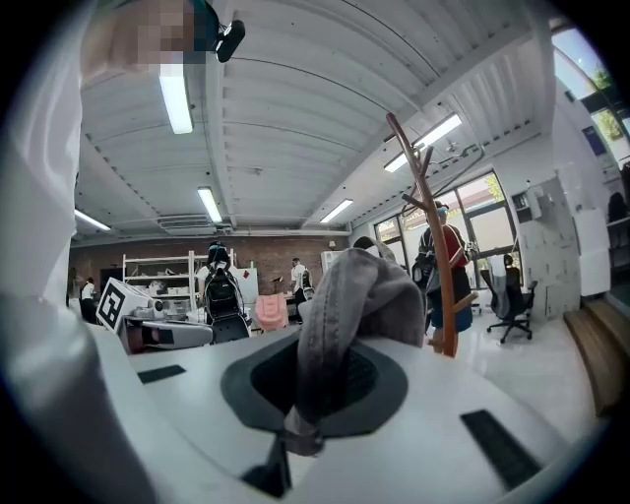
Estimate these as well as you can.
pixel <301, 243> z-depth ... 4.80 m
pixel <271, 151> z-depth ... 1.83 m
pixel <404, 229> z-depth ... 3.93 m
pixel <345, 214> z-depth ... 4.50 m
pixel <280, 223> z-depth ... 4.53 m
